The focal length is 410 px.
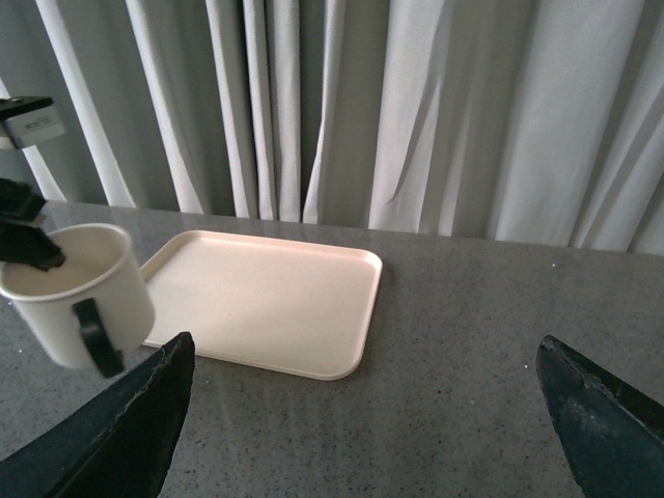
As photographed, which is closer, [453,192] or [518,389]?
[518,389]

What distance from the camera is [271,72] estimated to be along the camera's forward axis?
0.536 m

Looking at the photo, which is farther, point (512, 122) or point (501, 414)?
point (512, 122)

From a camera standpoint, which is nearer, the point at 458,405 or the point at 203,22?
the point at 458,405

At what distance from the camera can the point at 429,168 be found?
545 millimetres

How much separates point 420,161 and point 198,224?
14.05 inches

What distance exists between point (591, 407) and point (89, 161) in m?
0.805

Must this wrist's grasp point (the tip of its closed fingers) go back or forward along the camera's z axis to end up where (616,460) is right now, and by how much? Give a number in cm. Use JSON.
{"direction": "back", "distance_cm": 2.5}

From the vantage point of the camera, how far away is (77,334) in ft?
0.953

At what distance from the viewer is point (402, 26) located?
0.454m

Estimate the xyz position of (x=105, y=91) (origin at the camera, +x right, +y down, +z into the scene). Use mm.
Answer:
(-335, -239, 603)

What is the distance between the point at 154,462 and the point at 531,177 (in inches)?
22.16

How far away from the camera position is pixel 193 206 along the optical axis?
2.248 ft

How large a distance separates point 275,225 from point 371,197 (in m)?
0.158

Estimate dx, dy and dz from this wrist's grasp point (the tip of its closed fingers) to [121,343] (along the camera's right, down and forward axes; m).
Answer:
(-0.171, 0.047, 0.218)

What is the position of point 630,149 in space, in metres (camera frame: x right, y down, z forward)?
(0.351, -0.123, 0.482)

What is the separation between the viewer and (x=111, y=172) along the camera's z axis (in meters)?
0.669

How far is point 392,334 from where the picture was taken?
1.457 feet

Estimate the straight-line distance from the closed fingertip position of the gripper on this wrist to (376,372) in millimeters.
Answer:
315

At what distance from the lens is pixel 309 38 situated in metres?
0.509

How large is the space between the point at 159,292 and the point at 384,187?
329 millimetres

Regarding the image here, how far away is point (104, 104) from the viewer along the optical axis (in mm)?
608

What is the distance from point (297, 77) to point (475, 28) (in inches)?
8.58

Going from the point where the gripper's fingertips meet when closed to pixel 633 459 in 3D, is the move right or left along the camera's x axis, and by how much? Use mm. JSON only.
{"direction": "right", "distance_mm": 45}

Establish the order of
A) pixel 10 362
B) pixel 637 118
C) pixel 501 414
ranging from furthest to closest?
pixel 637 118 → pixel 10 362 → pixel 501 414

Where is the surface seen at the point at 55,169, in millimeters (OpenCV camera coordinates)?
(-473, -144, 699)

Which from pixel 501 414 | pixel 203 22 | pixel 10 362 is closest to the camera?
pixel 501 414
